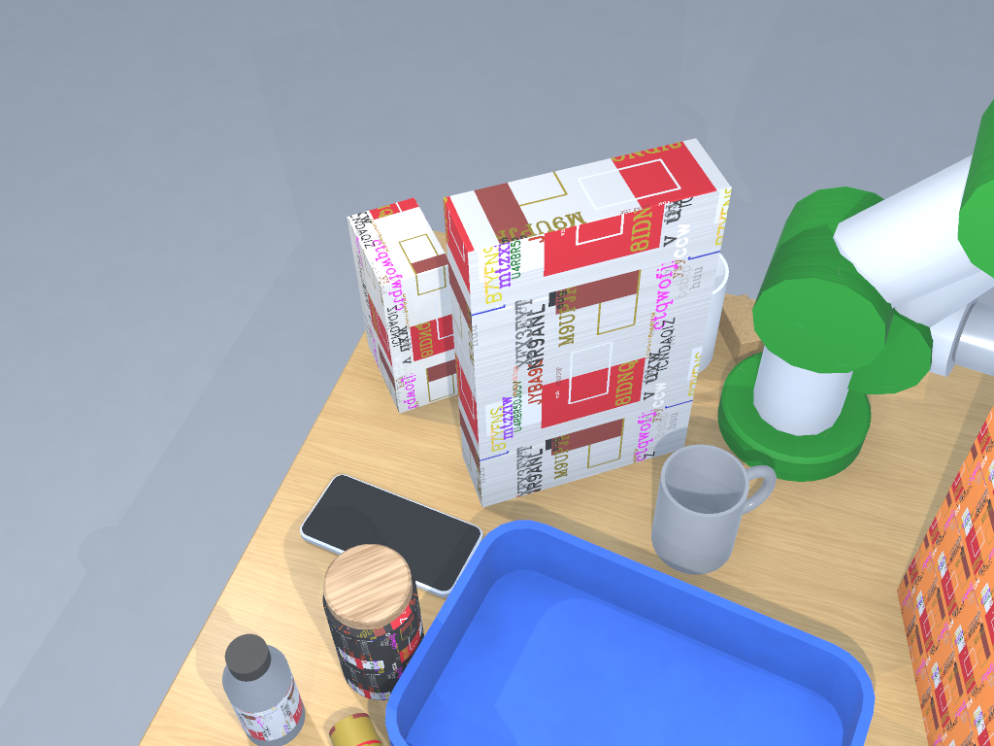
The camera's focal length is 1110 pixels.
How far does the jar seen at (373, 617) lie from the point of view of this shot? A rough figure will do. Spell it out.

Thirty inches.

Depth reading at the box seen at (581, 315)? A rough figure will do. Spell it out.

Thirty-three inches.

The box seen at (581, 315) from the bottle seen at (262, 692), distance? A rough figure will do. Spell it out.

Fourteen inches.

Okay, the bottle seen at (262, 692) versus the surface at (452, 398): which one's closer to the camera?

The bottle seen at (262, 692).

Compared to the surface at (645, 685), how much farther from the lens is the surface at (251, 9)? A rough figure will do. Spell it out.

Seventy-one inches.

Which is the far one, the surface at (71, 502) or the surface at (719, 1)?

The surface at (719, 1).

